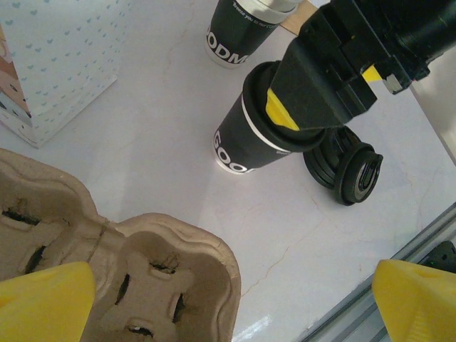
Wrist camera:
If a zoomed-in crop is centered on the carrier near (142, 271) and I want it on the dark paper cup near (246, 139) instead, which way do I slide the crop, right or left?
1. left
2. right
2
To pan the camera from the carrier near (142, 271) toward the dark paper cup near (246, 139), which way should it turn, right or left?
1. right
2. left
1
